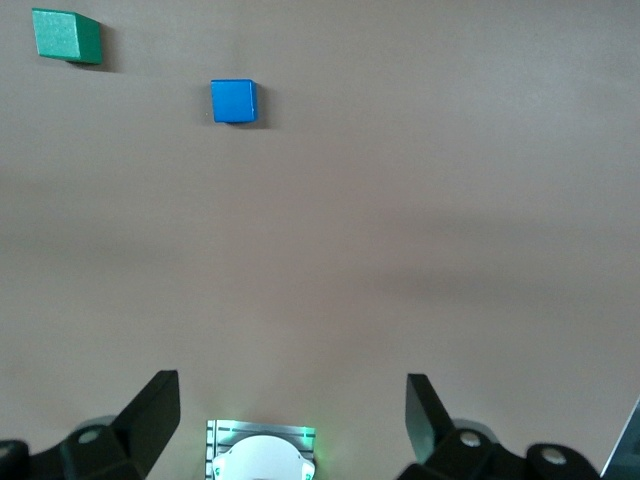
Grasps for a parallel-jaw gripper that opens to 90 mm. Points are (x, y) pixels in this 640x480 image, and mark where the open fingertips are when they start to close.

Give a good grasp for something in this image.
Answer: [[210, 102], [265, 102]]

